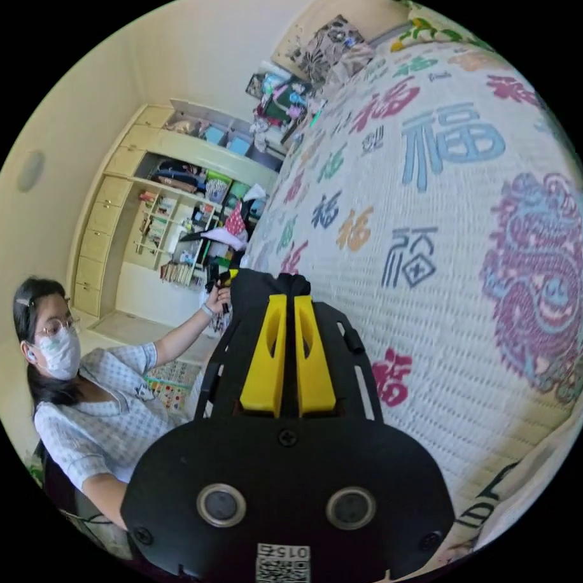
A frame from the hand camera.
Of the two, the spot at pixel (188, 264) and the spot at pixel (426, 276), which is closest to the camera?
spot at pixel (426, 276)
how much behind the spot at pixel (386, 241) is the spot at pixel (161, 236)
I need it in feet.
6
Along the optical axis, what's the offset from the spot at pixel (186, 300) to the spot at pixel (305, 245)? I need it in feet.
-7
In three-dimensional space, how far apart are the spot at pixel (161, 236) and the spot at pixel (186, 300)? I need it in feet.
3
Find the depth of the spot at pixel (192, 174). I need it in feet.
6
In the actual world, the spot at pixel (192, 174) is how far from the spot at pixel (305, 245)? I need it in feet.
8
